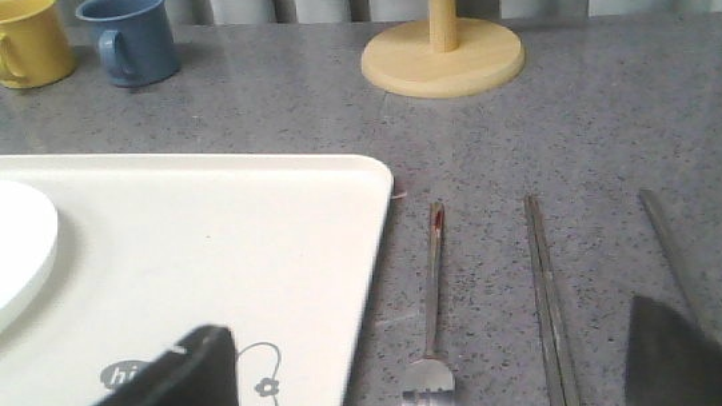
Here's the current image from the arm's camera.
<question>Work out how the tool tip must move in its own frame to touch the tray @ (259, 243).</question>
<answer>10.5 cm to the left; 10.3 cm down; 26.8 cm forward</answer>
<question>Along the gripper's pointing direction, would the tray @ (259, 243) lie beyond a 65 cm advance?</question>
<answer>no</answer>
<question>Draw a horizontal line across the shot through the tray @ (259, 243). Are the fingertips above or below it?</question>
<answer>below</answer>
